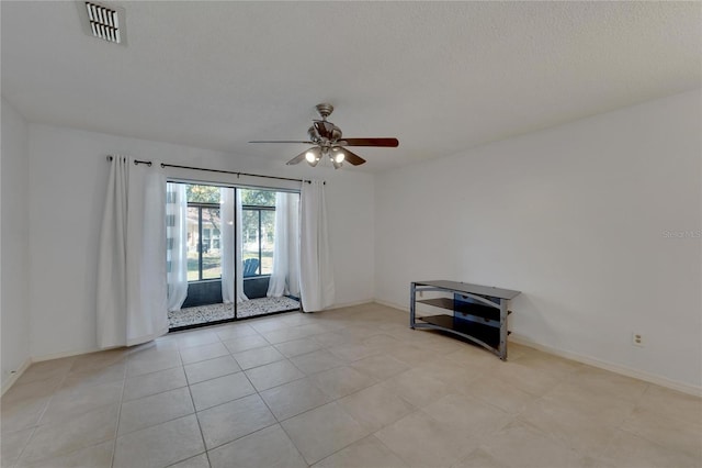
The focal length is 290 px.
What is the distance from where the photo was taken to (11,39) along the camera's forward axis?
66.7 inches

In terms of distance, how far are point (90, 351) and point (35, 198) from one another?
175cm

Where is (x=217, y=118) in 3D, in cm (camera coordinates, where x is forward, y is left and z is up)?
(290, 134, 116)

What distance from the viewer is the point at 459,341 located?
3.58 meters

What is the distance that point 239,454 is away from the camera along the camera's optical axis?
1764 mm

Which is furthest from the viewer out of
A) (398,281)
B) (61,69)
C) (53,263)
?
(398,281)

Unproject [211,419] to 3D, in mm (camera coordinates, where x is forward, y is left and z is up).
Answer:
(2104, 1020, -1348)

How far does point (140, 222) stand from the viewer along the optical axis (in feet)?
11.2

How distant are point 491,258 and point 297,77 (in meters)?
3.13

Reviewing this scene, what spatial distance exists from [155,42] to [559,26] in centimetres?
236

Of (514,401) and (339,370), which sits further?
(339,370)

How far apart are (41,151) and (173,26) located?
2.69 m

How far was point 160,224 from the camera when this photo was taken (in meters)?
3.55

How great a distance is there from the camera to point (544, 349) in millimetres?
3242

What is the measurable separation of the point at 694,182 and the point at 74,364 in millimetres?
6002

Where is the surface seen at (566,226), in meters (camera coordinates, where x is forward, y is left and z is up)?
(3.09, -2.31, 0.08)

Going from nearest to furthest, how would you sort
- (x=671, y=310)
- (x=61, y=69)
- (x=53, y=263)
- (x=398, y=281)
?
(x=61, y=69) → (x=671, y=310) → (x=53, y=263) → (x=398, y=281)

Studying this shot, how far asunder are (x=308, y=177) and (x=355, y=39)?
3.20 meters

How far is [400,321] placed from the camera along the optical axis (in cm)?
438

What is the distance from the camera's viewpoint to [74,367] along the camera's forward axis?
114 inches

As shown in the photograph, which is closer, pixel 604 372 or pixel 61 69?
pixel 61 69

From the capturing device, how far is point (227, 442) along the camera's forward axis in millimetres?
1869

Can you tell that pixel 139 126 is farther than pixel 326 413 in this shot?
Yes
